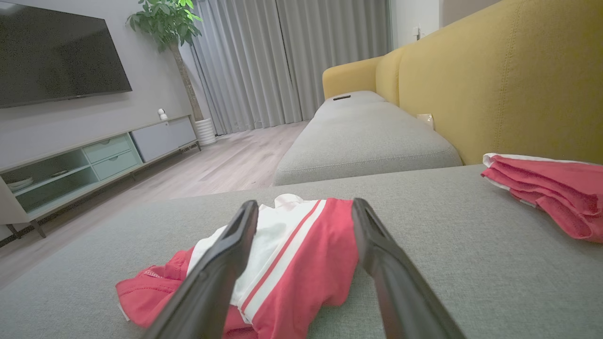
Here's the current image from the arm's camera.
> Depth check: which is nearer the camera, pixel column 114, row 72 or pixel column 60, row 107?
pixel column 60, row 107
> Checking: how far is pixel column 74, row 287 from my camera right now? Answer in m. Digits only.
0.32
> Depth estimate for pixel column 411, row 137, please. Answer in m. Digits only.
0.71
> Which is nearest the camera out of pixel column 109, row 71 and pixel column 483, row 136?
pixel column 483, row 136
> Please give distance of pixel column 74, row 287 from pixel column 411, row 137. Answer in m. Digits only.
0.83
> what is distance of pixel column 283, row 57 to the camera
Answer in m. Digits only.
3.55
